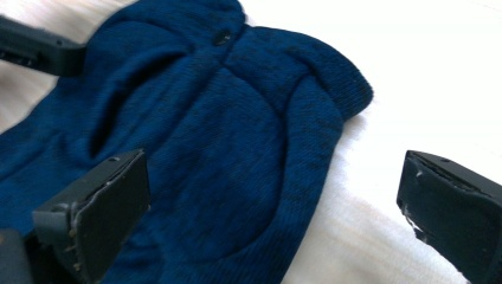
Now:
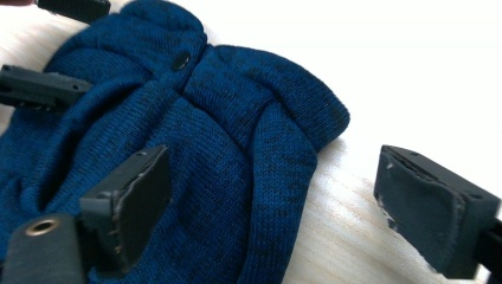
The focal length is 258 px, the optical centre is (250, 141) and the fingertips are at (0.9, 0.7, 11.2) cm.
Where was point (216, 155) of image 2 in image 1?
[256, 116]
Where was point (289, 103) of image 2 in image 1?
[323, 76]
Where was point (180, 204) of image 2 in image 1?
[221, 157]
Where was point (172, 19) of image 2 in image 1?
[215, 0]
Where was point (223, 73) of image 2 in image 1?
[263, 49]
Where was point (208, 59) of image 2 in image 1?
[249, 37]
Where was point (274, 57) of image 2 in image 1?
[309, 38]
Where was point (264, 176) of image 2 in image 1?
[299, 136]
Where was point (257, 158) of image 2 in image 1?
[293, 121]
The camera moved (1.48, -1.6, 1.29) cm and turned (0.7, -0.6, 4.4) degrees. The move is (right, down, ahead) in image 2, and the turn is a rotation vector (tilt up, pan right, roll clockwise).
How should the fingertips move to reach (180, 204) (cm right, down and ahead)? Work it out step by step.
Match in image 1: (221, 157)
Lens distortion: small
Without the rotation = (221, 157) rotated by (-0.7, 0.6, -4.4) degrees = (225, 162)
Shift in x = 225 - 180 = 45 px
Pixels from centre = 225 - 250 = -25 px
Depth = (focal length * move right - pixels from centre * move ahead) / shift = (258 * 1.48 - (-25) * 1.29) / 45 = (381.84 - (-32.25)) / 45 = 414.09 / 45 = 9.2 cm
Right of the camera = (x - centre x) * depth / focal length = (180 - 250) * 9.2 / 258 = -2.5 cm
Down from the camera = (y - centre y) * depth / focal length = (204 - 141) * 9.2 / 258 = 2.2 cm
Offset = (right, down, depth) - fingertips = (-2.5, 2.2, 9.2) - (0.9, 0.7, 11.2) = (-3.4, 1.5, -2.0) cm
Between the fingers? maybe
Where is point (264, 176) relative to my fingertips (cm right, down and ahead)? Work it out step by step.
Match in image 1: (299, 136)
Lens distortion: small
Without the rotation = (299, 136) rotated by (-0.7, 0.6, -4.4) degrees = (301, 135)
Shift in y = 135 - 176 = -41 px
Pixels from centre = 135 - 141 = -6 px
Depth = (focal length * move down - pixels from centre * move ahead) / shift = (258 * (-1.6) - (-6) * 1.29) / (-41) = (-412.8 - (-7.74)) / (-41) = -405.06 / (-41) = 9.9 cm
Right of the camera = (x - centre x) * depth / focal length = (264 - 250) * 9.9 / 258 = 0.5 cm
Down from the camera = (y - centre y) * depth / focal length = (176 - 141) * 9.9 / 258 = 1.3 cm
Offset = (right, down, depth) - fingertips = (0.5, 1.3, 9.9) - (0.9, 0.7, 11.2) = (-0.4, 0.6, -1.3) cm
Between the fingers? yes
